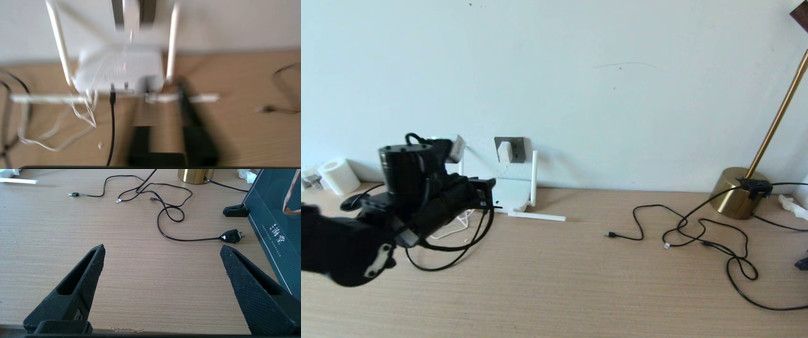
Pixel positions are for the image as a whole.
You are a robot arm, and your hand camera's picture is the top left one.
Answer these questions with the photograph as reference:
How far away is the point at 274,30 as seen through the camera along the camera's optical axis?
0.39 metres

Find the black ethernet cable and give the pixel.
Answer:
(112, 117)

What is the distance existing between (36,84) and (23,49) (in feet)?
0.28

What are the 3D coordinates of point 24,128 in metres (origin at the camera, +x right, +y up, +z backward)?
(-0.242, -0.084, -0.292)

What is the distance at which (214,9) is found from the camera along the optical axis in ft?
1.05

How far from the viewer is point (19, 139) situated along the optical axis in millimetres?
281

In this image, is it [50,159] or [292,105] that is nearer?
[50,159]

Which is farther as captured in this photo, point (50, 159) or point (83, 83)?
point (83, 83)

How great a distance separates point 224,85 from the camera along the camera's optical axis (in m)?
0.35

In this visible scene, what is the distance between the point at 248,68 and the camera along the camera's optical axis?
0.38 meters

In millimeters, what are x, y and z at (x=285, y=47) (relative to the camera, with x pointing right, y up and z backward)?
(370, 102, -420)

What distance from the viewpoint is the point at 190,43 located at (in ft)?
1.28

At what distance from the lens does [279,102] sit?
0.34m

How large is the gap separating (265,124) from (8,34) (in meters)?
0.55

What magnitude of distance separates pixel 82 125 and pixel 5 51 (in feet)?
0.81

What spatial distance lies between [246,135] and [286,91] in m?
0.16

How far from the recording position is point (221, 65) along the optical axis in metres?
0.38
